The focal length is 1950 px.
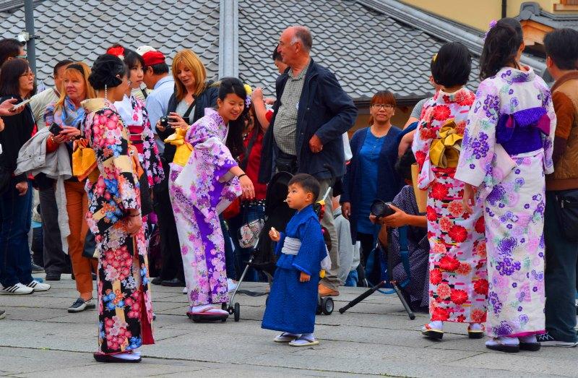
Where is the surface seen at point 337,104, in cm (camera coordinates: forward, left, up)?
(1526, -38, 66)

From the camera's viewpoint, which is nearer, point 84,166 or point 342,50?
point 84,166

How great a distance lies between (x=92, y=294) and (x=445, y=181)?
4.08 metres

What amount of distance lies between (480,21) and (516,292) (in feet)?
73.8

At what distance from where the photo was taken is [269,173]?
52.2ft

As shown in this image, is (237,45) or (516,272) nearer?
(516,272)

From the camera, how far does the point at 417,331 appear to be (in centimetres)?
1333

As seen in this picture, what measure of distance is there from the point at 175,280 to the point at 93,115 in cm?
663

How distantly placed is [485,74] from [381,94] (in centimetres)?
623

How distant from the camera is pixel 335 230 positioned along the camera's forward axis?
1589cm

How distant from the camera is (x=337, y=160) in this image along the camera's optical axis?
15.5 m

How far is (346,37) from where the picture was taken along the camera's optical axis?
29329 mm

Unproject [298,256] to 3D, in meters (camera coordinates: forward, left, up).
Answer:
(12.42, -0.06, -0.43)

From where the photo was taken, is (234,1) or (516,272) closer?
(516,272)

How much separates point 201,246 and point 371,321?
137 centimetres

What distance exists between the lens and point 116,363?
11331 millimetres

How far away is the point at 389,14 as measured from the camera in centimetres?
3057

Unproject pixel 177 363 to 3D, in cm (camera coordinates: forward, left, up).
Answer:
(1141, 65, -102)

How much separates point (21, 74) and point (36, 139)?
0.88m

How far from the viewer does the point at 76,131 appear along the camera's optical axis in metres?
15.1

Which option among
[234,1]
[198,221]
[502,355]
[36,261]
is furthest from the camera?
[234,1]

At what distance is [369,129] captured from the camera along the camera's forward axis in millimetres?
18656

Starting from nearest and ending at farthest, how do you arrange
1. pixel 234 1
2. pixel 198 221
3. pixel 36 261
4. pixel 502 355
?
pixel 502 355
pixel 198 221
pixel 36 261
pixel 234 1
